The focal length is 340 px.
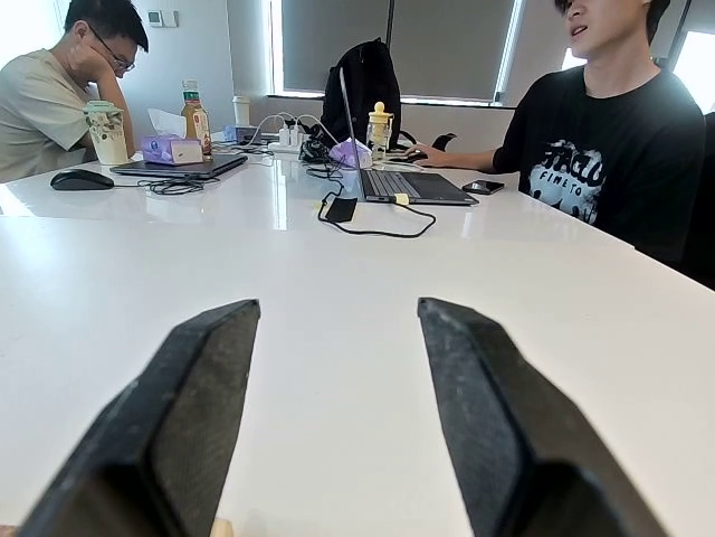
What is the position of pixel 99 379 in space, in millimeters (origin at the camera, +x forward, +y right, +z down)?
(216, -160, 58)

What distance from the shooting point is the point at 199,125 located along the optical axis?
0.860 meters

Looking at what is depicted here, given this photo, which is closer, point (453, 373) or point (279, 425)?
point (453, 373)

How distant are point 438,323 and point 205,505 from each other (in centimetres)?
6.2

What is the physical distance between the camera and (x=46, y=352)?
23.6cm

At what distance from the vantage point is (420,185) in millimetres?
802

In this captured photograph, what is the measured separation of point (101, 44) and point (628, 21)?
1.253 metres

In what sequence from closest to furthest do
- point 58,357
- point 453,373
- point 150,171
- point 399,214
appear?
1. point 453,373
2. point 58,357
3. point 399,214
4. point 150,171

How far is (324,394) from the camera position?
0.212 meters

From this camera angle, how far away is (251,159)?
1.007 metres

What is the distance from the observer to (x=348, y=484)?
0.533 feet

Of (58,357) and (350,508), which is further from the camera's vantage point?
(58,357)

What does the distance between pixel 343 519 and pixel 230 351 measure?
4.44 inches

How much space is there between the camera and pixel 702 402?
0.716 ft

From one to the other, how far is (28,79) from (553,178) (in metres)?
1.328

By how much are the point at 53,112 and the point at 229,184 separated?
55.3 cm

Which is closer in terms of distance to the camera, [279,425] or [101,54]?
[279,425]

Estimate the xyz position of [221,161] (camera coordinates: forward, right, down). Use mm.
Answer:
(884, -337, -329)

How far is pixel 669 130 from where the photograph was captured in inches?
23.44

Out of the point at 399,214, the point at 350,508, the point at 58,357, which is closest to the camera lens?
the point at 350,508

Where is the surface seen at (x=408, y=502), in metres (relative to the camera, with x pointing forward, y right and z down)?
(0.156, 0.026, 0.098)

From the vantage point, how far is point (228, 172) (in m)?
0.832

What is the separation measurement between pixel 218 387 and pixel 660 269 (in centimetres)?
54.9
